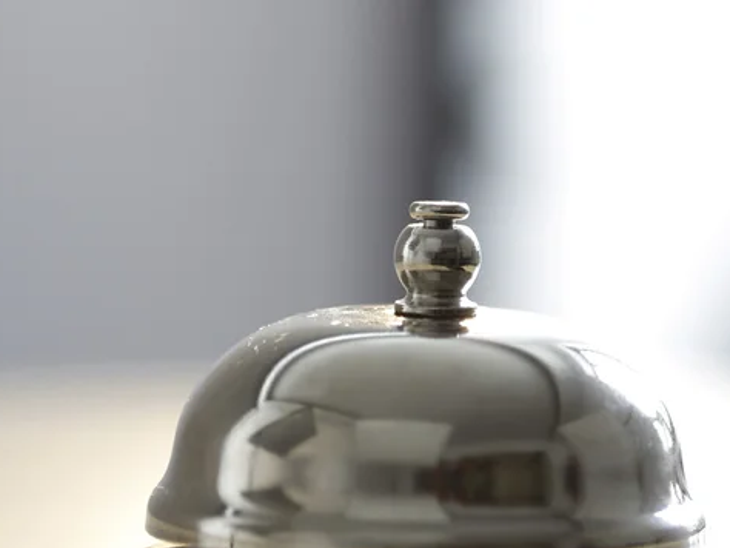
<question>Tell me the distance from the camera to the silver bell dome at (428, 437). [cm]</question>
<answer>30.7 centimeters</answer>
